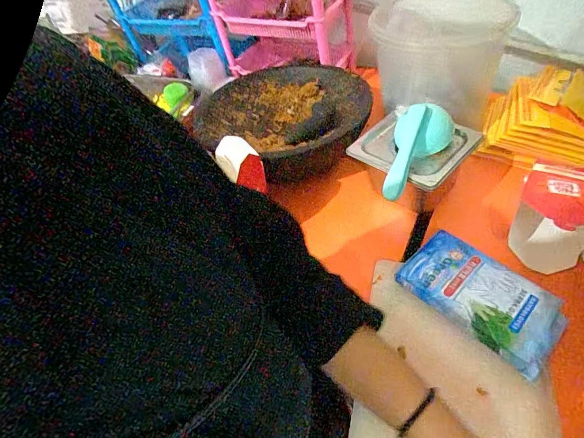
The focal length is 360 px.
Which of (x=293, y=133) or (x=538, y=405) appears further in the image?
(x=293, y=133)

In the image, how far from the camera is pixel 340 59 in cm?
103.0

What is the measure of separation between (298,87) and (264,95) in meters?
0.08

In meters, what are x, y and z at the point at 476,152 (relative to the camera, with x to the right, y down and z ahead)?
(0.369, -0.133, 0.671)

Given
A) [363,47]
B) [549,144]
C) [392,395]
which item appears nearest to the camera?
[392,395]

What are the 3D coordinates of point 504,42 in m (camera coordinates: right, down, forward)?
(0.502, -0.418, 0.778)

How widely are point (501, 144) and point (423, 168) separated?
24.0cm

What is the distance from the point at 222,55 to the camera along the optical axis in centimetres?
95.3

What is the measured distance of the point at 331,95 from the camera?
2.550 ft

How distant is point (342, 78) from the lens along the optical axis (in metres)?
0.77

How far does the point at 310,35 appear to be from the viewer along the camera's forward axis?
0.80 m

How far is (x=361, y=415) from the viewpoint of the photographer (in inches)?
15.97

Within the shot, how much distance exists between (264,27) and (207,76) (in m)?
0.25

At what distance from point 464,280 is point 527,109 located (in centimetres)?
45.9

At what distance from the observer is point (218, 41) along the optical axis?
3.091 feet

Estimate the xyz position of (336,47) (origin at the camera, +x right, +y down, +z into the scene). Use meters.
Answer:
(0.135, -0.506, 1.021)

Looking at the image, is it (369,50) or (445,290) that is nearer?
(445,290)

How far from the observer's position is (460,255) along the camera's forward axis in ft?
1.63

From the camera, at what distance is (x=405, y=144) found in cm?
57.0

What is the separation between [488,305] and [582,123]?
45.3 centimetres

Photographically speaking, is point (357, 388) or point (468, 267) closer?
point (357, 388)

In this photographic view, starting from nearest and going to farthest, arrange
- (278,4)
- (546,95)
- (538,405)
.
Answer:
(538,405) → (546,95) → (278,4)

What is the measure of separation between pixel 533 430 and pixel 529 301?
0.15 m
